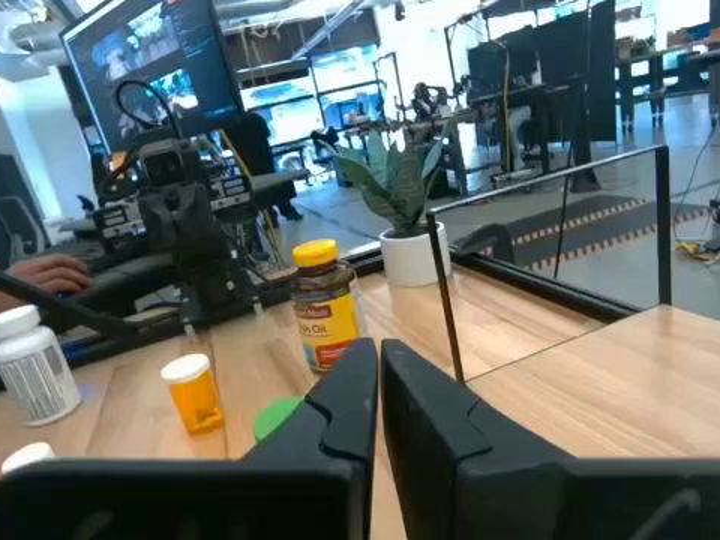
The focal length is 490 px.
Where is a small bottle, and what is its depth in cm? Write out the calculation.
Position in the image: (27, 351)
Endpoints: (6, 310), (57, 419)
Apparent span = √((57 − 6)² + (419 − 310)²) = 120 px
True span ≈ 13.7 cm
Depth = focal length × true span ÷ apparent span = 490 × 13.7 ÷ 120 = 55.9 cm
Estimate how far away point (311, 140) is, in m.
4.241
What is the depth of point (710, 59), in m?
2.666
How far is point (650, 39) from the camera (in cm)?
367.6
